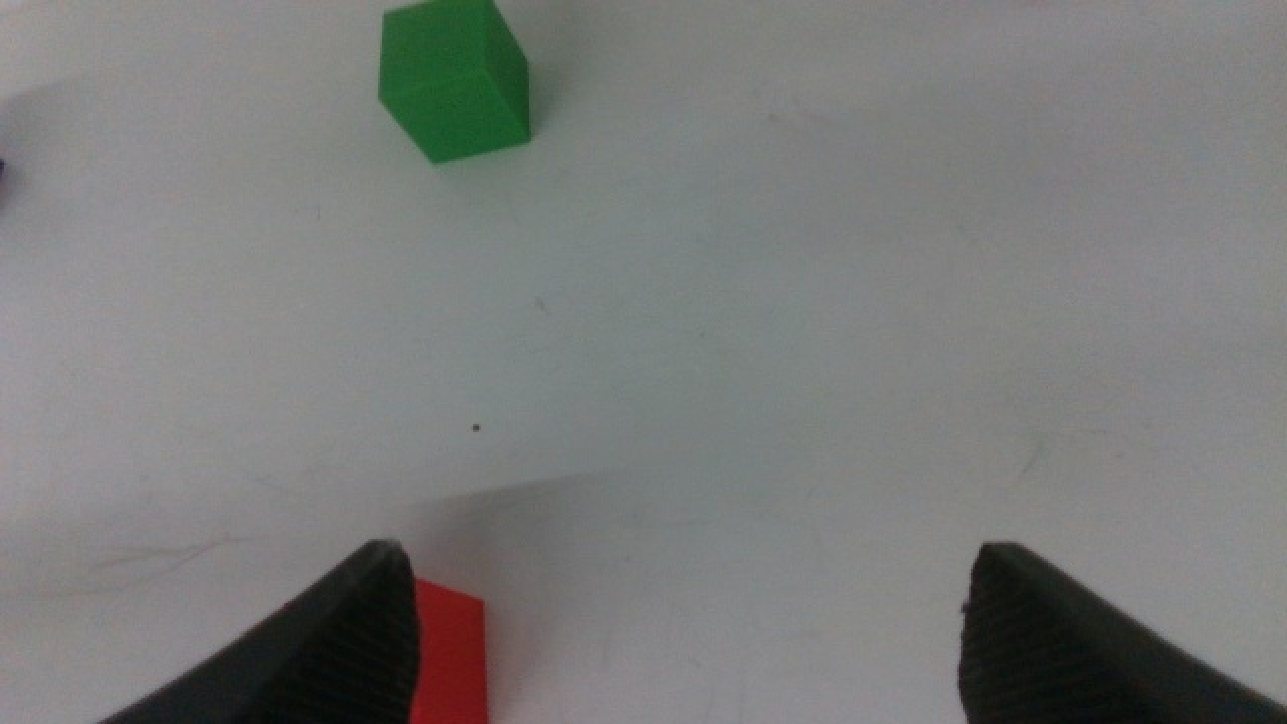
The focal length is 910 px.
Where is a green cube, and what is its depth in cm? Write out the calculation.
Pixel: (457, 79)
Edges: (379, 81), (529, 81)
Size in pixels = 529 − 379 = 150 px
Real size ≈ 7.0 cm
Depth = focal length × real size ÷ size in pixels = 910 × 7.0 ÷ 150 = 42.5 cm
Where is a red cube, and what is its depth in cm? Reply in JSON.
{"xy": [447, 658], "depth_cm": 31.0}
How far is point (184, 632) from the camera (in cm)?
37.6
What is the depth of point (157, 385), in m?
0.435
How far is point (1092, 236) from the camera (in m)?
0.334
